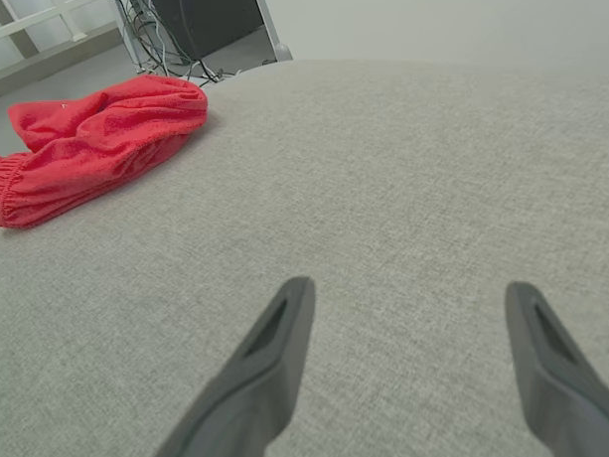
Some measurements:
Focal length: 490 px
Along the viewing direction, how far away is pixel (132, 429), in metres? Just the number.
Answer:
0.189
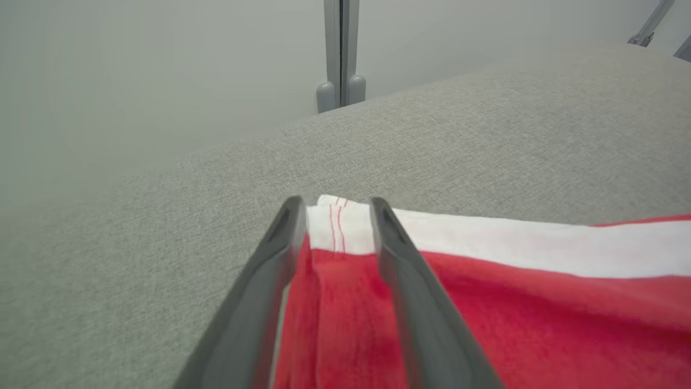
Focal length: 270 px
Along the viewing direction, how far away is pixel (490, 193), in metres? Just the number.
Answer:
0.170
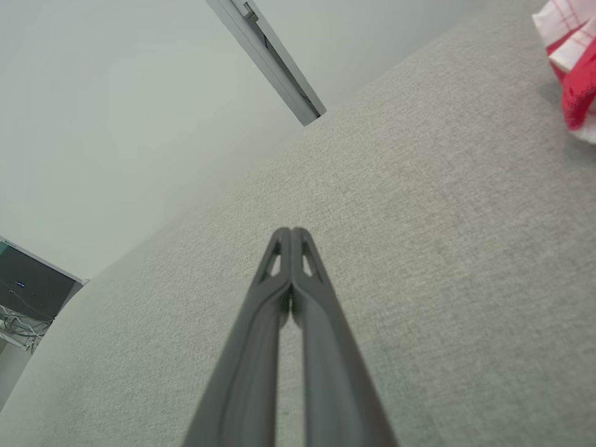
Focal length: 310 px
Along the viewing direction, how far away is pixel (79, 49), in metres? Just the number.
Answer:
0.571
